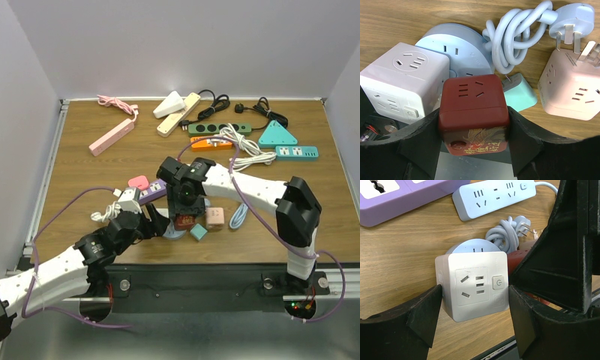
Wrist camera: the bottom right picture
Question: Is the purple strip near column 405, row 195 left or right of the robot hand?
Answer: left

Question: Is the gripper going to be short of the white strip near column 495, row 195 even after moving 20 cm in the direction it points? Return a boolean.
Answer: false

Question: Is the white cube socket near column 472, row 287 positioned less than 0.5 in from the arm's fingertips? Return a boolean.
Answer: false

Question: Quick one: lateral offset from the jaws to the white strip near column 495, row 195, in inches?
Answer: right 1.1 in

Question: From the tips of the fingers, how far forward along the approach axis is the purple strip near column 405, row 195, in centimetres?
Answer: 7.2 cm

